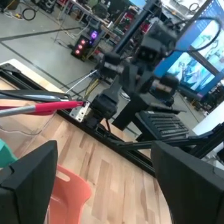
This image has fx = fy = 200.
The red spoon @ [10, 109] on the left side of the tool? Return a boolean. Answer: True
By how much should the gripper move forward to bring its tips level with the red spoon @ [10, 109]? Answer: Still 13.4 in.
